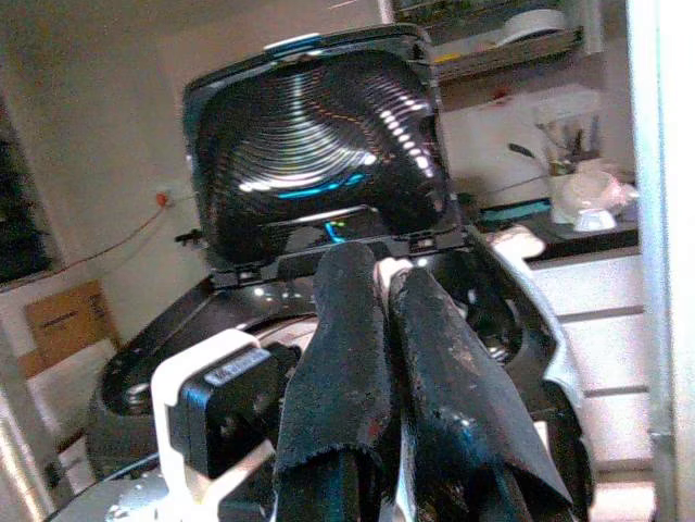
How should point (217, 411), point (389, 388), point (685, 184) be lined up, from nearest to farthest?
1. point (389, 388)
2. point (217, 411)
3. point (685, 184)

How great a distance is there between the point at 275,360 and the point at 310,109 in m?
0.631

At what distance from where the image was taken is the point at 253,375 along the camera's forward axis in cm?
16.5

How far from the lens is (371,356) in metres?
0.064

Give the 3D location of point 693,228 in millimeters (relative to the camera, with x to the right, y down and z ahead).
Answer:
(250, -19, 316)

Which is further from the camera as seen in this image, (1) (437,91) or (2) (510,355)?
(1) (437,91)

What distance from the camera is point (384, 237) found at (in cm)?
76.7

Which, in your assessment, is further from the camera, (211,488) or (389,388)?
(211,488)

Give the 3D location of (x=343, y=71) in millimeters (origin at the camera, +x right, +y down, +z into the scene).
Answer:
(-6, -304, 727)

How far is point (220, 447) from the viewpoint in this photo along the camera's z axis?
0.155 meters

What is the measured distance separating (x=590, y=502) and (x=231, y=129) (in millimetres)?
726

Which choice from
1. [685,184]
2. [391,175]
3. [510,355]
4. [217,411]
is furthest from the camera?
[391,175]

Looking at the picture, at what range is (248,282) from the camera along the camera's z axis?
0.876 metres

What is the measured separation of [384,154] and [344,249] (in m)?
0.648

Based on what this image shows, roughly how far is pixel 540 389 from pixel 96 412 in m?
0.511

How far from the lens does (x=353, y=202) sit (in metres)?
0.754

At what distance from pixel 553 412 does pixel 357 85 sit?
55.9cm

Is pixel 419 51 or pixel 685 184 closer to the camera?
pixel 685 184

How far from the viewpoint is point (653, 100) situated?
312 millimetres

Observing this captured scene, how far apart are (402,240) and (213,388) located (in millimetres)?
628

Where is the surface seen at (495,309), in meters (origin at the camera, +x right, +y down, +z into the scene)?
(0.199, 0.073, 0.589)

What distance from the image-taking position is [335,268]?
9.1 cm

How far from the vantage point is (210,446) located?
5.95 inches
